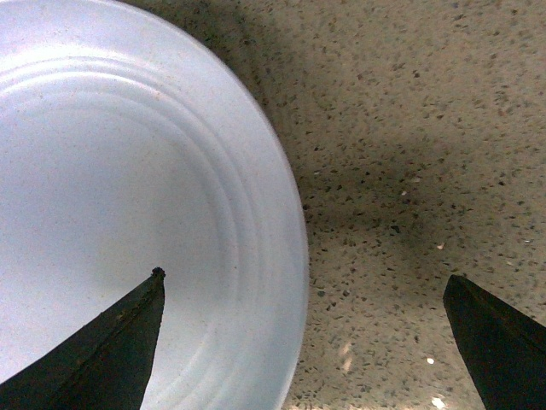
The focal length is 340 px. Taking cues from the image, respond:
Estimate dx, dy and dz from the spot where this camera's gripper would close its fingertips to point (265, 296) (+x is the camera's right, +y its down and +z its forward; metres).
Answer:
(-0.011, 0.010, 0.026)

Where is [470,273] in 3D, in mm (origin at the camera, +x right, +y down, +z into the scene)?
(79, 26, 136)

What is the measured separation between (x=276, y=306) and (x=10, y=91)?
0.15 metres

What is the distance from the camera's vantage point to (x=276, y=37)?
0.15 m

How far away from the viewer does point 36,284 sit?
0.14 metres

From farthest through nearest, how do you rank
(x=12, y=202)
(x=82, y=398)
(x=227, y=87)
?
1. (x=12, y=202)
2. (x=227, y=87)
3. (x=82, y=398)

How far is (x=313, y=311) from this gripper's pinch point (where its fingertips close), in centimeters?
4.5

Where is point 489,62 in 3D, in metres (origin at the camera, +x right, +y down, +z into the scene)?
(0.092, -0.062, 0.143)

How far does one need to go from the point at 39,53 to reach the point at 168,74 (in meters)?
0.06

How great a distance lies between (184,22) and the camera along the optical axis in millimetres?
158

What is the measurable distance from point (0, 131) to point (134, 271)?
89 mm

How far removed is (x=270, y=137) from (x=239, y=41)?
6.0cm

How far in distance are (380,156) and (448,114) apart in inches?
1.32

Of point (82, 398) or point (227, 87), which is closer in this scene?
point (82, 398)

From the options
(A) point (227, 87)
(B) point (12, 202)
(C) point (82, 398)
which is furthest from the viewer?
(B) point (12, 202)

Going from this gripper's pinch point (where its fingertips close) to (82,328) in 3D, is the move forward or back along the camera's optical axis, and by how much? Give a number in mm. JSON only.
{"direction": "back", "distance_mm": 26}

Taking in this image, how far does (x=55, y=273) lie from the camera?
14.3 cm

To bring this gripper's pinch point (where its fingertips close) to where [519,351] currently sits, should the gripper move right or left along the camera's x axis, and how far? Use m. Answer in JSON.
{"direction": "right", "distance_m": 0.046}

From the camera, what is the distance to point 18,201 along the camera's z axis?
0.15 meters

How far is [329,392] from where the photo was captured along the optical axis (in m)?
0.14

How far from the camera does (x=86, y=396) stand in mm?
65

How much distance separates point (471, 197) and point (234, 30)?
12.7 centimetres

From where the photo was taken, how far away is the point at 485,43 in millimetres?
144

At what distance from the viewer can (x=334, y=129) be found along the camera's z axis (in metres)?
0.15

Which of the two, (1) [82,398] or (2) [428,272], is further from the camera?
(2) [428,272]

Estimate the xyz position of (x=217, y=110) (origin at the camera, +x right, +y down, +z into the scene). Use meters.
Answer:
(-0.021, -0.038, 0.131)
